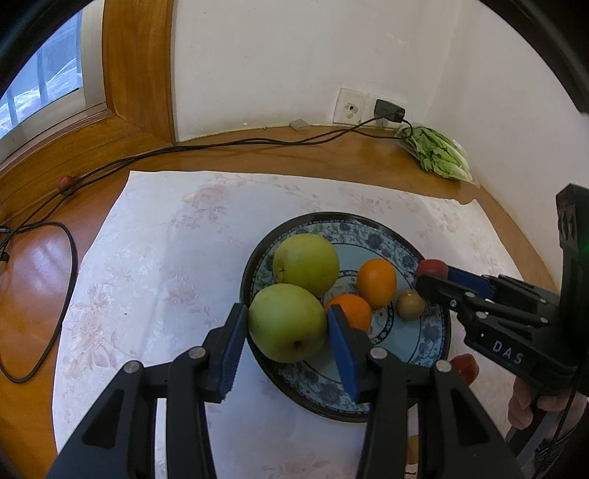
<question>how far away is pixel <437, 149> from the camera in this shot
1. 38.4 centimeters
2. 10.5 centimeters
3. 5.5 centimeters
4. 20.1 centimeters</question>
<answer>1. 38.4 centimeters</answer>
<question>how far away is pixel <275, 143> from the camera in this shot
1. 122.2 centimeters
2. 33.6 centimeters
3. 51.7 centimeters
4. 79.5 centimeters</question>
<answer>2. 33.6 centimeters</answer>
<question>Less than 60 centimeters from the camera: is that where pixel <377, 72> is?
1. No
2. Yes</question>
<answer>2. Yes</answer>
